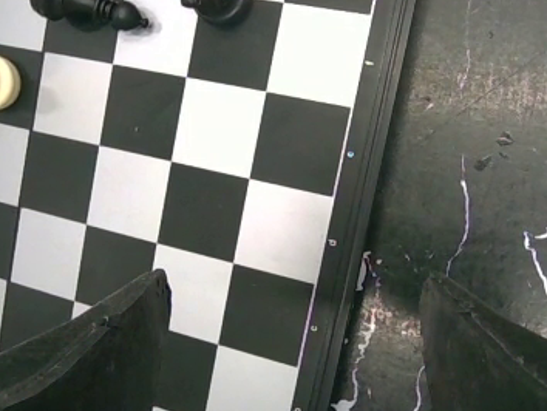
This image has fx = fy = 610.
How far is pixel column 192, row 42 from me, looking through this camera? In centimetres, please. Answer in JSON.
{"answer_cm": 25}
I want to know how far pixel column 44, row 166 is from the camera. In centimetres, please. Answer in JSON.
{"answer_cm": 28}
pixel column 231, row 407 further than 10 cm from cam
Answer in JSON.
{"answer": true}
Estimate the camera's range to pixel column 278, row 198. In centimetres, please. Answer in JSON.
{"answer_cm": 24}
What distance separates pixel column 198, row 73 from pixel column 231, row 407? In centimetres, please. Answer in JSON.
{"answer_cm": 14}
